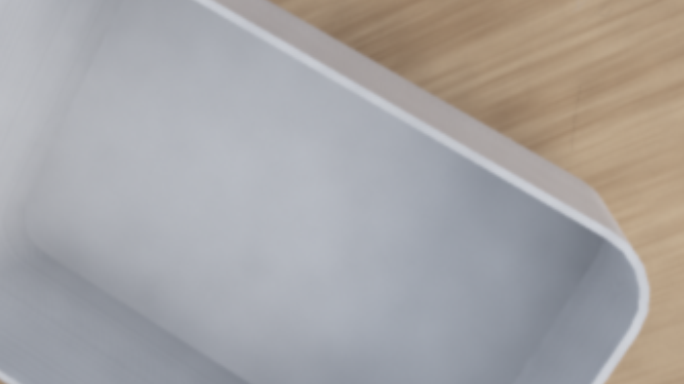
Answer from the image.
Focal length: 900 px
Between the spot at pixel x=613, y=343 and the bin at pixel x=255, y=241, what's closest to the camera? the spot at pixel x=613, y=343
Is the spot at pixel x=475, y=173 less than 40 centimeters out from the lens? yes
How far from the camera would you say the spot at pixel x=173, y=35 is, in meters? about 0.340 meters
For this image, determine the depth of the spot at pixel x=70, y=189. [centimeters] about 35.8 centimeters
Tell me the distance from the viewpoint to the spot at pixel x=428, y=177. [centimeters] about 33.2 centimeters
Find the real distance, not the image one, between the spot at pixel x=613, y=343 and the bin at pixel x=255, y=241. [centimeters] about 14.6 centimeters
